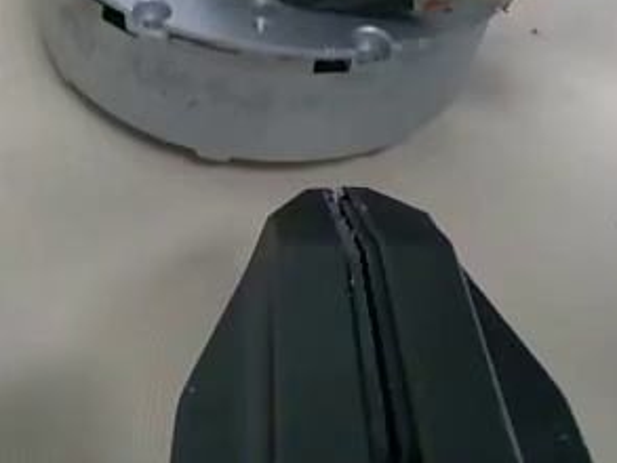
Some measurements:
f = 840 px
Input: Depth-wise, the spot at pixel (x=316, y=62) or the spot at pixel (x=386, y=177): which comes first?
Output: the spot at pixel (x=316, y=62)
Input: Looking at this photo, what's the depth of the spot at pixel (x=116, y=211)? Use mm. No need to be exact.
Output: 135 mm
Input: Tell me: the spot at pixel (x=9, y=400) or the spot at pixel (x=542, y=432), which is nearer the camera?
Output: the spot at pixel (x=542, y=432)
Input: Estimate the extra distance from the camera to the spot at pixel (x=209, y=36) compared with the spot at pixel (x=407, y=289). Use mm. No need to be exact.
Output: 54 mm
